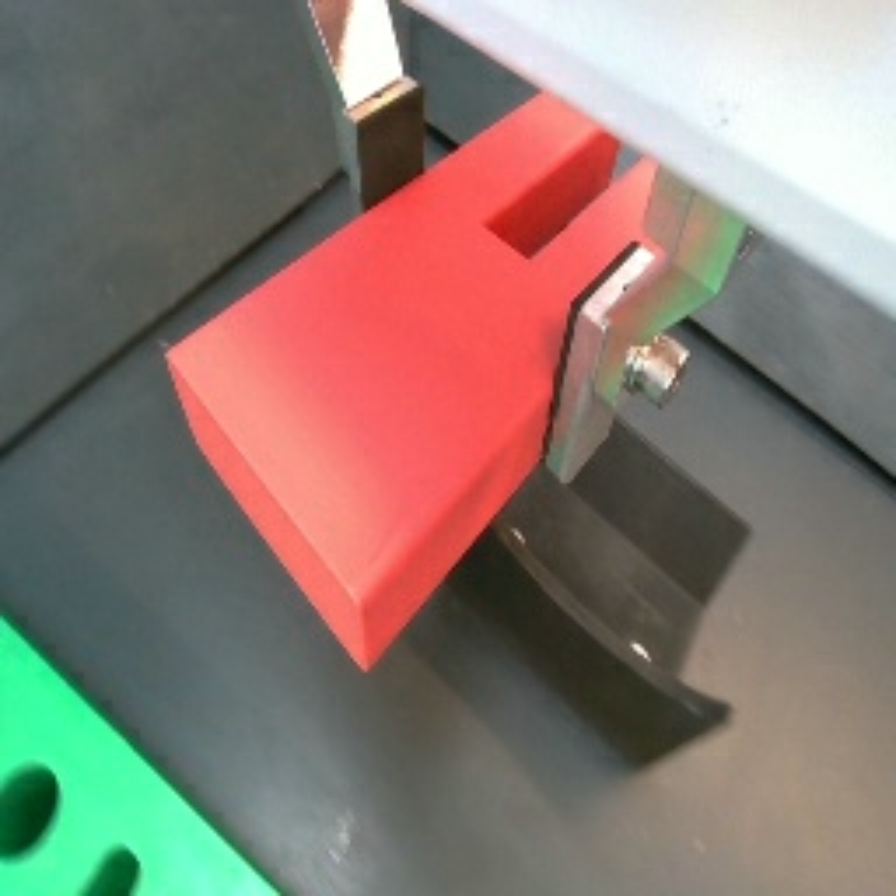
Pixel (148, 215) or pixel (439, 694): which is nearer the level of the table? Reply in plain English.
Pixel (439, 694) is lower.
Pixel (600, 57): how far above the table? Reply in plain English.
Its height is 23.2 cm.
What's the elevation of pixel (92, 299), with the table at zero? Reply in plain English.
It's 2.7 cm up.
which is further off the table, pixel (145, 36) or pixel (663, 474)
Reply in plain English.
Pixel (145, 36) is higher.
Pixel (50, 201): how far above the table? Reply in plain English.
It's 5.8 cm up.
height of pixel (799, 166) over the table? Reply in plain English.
It's 23.7 cm up.
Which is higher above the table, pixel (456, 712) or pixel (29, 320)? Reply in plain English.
It's pixel (29, 320).
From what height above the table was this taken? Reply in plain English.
The camera is at 26.9 cm.
